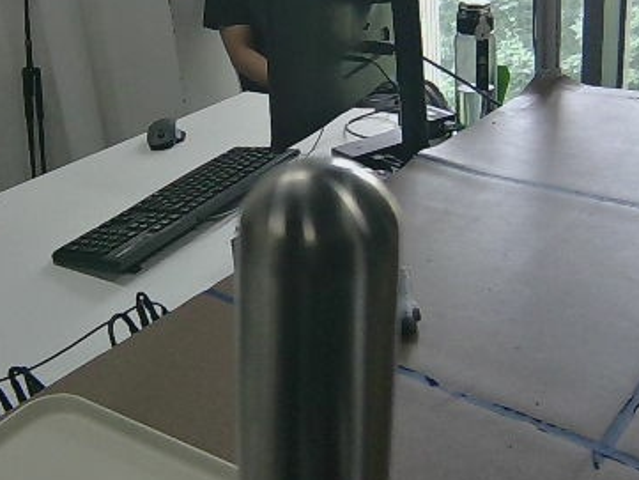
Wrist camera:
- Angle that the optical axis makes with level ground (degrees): 27
